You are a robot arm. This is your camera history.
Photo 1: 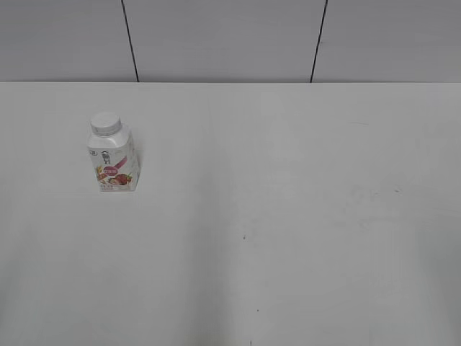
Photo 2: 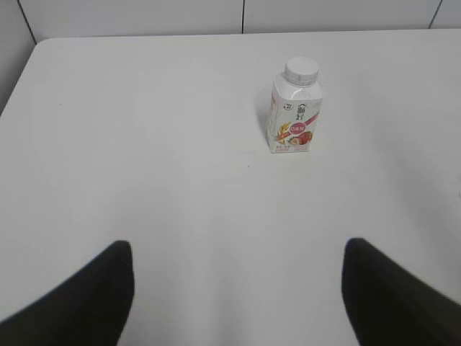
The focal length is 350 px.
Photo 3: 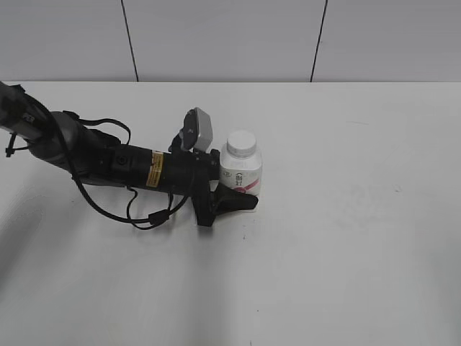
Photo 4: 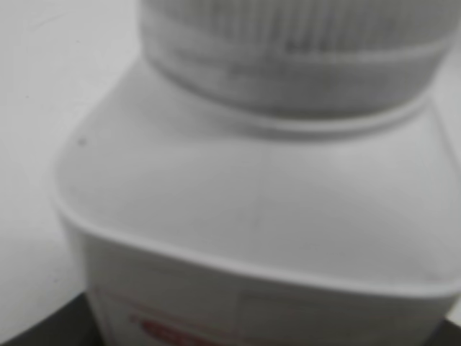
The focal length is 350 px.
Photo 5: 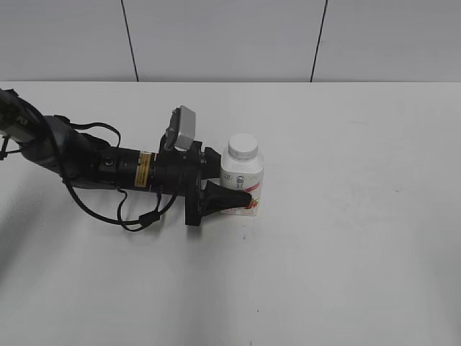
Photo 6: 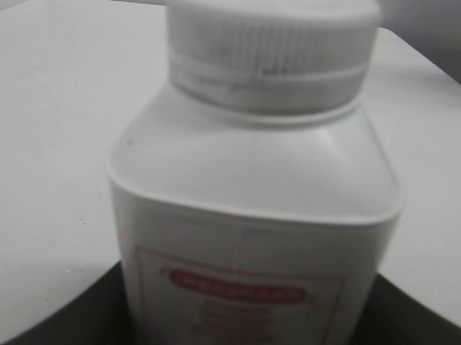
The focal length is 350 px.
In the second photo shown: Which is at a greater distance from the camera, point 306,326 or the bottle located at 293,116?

The bottle located at 293,116 is further away.

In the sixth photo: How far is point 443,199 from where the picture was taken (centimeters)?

Looks like 21.2 cm.

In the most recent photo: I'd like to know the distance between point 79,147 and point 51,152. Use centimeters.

Straight line: 1.6 cm.

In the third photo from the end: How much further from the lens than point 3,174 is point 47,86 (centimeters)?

6.8 cm behind.

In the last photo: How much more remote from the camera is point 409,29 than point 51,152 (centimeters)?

My estimate is 41.4 cm.

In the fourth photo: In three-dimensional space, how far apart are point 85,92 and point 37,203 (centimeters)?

It comes to 9.8 cm.

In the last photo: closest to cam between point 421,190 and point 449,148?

I'd say point 421,190.

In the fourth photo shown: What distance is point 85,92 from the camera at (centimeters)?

That's 22.5 cm.

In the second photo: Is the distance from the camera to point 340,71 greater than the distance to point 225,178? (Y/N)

Y

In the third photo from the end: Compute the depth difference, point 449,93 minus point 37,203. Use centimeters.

My estimate is 11.7 cm.

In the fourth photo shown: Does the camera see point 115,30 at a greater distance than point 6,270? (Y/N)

Y

